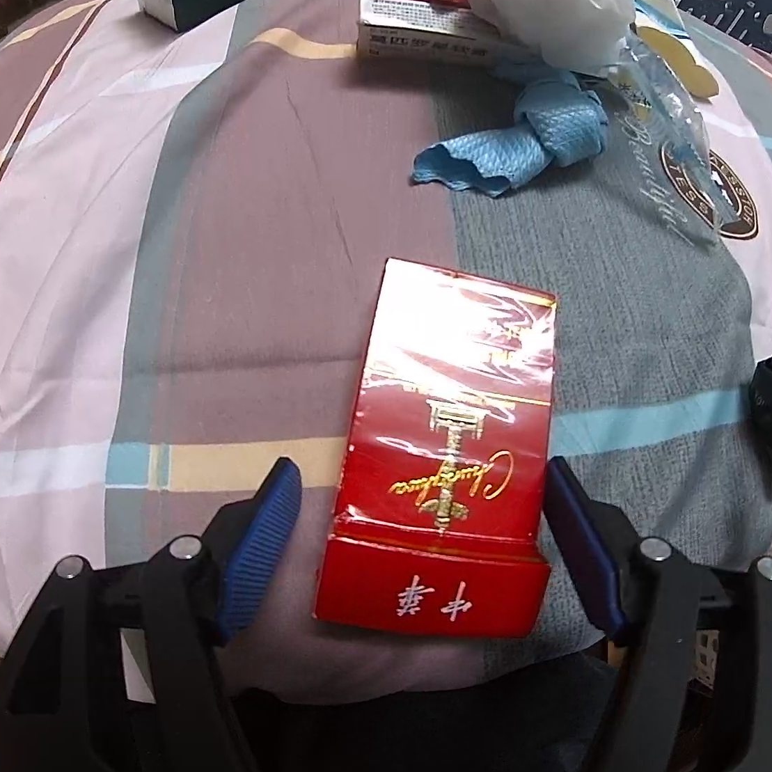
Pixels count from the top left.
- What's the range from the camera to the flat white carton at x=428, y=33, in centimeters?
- Along the camera's viewing axis, the flat white carton at x=428, y=33 is 15.5 cm out.
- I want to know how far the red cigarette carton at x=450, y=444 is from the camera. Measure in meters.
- The red cigarette carton at x=450, y=444 is at a depth of 0.110 m.
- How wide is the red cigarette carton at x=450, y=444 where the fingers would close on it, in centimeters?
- To grasp the red cigarette carton at x=450, y=444, the gripper must open about 5.4 cm.
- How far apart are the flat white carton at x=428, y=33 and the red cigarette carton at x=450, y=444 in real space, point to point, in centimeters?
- A straight line from the flat white carton at x=428, y=33 to the red cigarette carton at x=450, y=444 would be 17.6 cm long.
